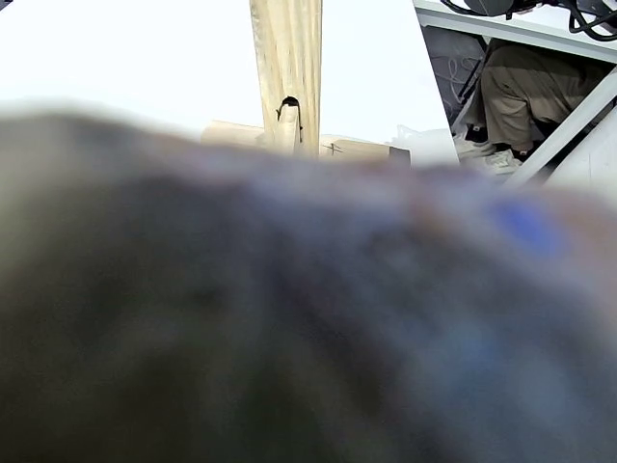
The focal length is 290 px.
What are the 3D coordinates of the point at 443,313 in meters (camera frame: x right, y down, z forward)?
(0.037, 0.016, 0.080)

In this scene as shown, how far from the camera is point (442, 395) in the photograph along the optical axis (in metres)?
0.06

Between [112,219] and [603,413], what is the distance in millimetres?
138

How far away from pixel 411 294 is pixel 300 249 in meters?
0.03

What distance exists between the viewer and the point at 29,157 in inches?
4.57

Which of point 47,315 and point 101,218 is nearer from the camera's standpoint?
point 47,315

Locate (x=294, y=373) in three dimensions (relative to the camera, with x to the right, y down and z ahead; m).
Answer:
(-0.003, 0.026, 0.062)

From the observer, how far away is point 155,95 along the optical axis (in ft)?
1.12

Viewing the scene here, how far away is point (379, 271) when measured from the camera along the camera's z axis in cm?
8.6

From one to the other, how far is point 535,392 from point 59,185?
5.91 inches

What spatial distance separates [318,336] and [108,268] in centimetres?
5.6

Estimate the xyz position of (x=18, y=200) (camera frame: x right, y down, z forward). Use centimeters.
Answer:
(-9.2, -1.7, 9.2)

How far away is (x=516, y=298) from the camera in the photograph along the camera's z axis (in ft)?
0.31

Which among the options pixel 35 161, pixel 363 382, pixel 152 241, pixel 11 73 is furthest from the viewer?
pixel 11 73

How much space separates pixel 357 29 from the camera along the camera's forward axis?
50.6 centimetres

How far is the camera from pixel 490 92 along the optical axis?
96.9cm

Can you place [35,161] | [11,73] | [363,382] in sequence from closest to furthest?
[363,382] → [35,161] → [11,73]

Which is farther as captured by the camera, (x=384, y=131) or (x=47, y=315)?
(x=384, y=131)

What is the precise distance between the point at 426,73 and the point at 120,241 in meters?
0.55

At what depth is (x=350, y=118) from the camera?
1.273 feet

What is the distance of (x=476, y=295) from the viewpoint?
89 millimetres

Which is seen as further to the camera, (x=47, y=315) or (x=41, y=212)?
(x=41, y=212)

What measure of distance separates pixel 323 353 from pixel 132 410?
0.123 ft
